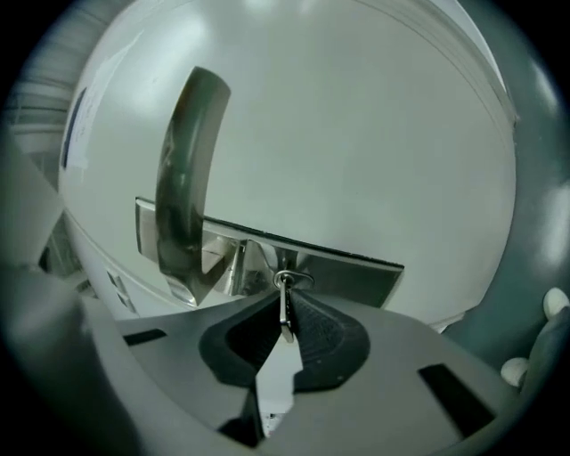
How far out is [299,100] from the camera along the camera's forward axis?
9.8cm

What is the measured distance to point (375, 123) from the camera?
10.0 centimetres

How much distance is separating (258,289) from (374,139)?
0.642 ft

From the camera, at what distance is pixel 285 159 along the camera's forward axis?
0.365ft

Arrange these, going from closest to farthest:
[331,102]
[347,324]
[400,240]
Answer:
[347,324] < [331,102] < [400,240]

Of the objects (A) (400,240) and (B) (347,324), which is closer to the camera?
(B) (347,324)

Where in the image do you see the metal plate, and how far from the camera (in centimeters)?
(356, 272), 12.9 centimeters

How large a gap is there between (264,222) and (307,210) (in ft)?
0.132

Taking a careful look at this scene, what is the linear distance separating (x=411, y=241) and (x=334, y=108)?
0.168m

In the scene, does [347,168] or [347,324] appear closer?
[347,324]

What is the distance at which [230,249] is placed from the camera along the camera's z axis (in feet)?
0.394

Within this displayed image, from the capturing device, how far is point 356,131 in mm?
103

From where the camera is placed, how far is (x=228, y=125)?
10.4 centimetres

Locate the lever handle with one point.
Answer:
(183,178)

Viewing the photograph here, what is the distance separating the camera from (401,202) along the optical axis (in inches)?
4.62

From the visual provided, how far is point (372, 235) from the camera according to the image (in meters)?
0.125

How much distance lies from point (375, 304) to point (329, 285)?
0.078m

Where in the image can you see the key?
(285,307)

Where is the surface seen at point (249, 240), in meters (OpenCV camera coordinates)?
(-0.033, 0.014, 0.120)

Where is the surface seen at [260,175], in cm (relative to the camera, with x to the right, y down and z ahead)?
(-2.2, -4.4, 11.4)

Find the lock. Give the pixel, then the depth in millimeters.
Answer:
(290,279), 134 millimeters
